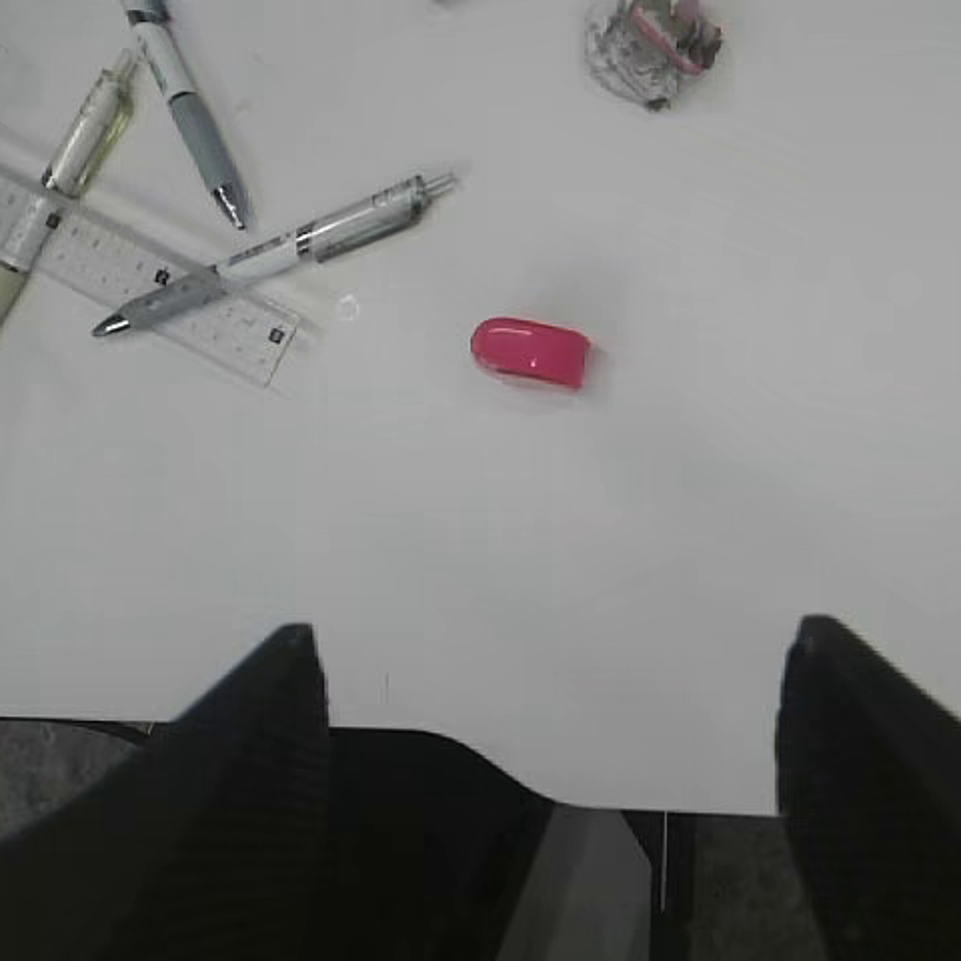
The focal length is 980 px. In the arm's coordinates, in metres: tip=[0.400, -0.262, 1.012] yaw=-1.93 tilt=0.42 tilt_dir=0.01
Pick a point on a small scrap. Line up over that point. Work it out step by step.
Small scrap: at (647, 45)
Spot straight below the gripper: (638, 492)
Gap right in the picture ≈ 0.004 m
Gap up in the picture ≈ 0.151 m
Picture right, in the arm's axes = (cos(yaw), sin(yaw)) = (cos(-1.93), sin(-1.93)) = (-0.352, -0.936)
Picture up, in the arm's axes = (-sin(yaw), cos(yaw)) = (0.936, -0.352)
Move = gap right * picture right + gap up * picture up = 0.004 * (-0.352, -0.936) + 0.151 * (0.936, -0.352) = (0.140, -0.057) m
New position = tip + move = (0.400, -0.262) + (0.140, -0.057) = (0.540, -0.319) m
Length of the move = sqrt(0.140^2 + (-0.057)^2) = 0.151 m
Lined up already (within 0.02 m)? 0.151 >= 0.02, so no
